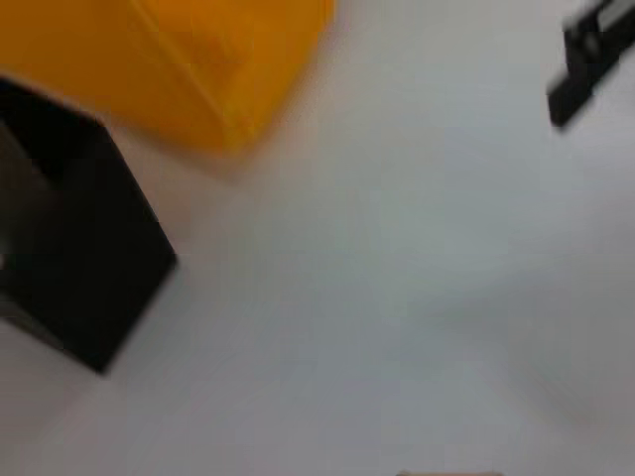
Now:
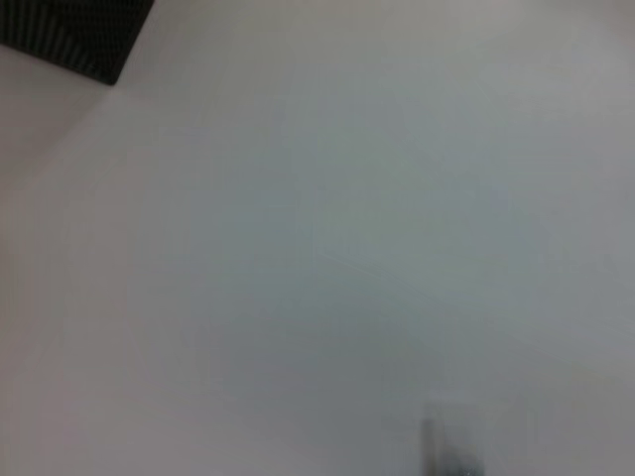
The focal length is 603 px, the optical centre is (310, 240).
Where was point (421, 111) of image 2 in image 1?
[309, 405]
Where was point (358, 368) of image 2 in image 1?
out of view
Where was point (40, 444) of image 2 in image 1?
out of view
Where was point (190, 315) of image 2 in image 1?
out of view
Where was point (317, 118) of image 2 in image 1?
[234, 403]
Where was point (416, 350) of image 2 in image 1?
out of view
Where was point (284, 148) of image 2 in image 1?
[206, 424]
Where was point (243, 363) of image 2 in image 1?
out of view
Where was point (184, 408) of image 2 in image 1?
out of view
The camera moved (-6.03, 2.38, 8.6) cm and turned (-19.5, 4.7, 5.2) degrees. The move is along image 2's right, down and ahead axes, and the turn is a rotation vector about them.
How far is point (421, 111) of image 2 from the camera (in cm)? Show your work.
Same point in image 1: (309, 405)
Lens distortion: small
With the camera's turn undone = (309, 405) rotated by (19.5, -4.7, -5.2) degrees = (265, 198)
Parallax in x = 265 - 421 = -156 px
Pixels from centre = 265 - 310 = -45 px
Depth = (focal length * move right - pixels from centre * move ahead) / parallax = (603 * (-6.03) - (-45) * 8.6) / (-156) = (-3636.09 - (-387)) / (-156) = -3249.09 / (-156) = 20.8 cm
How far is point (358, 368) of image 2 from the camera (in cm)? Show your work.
Same point in image 1: out of view, so can't triangulate
Estimated depth ~ 19.6 cm
